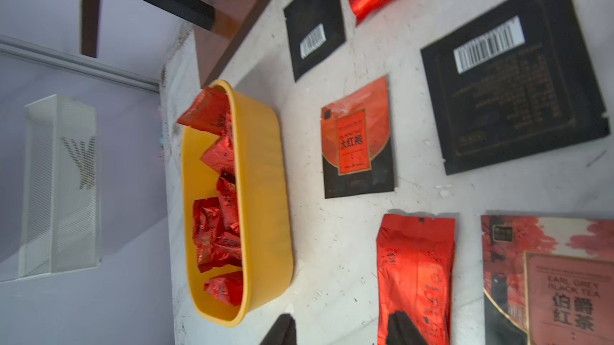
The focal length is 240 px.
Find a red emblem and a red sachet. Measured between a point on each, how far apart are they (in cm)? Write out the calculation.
Red emblem: at (577, 295), depth ≈ 12.1 cm
Red sachet: at (416, 272), depth ≈ 16.6 cm
Offset across the image ≈ 6.7 cm
Depth offset = 16.6 − 12.1 = 4.5 cm
Total distance = √(offset across the image² + depth offset²) = √(6.7² + 4.5²) = 8.1 cm
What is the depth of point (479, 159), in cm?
15.4
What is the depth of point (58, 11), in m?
0.50
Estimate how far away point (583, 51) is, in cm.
12.3
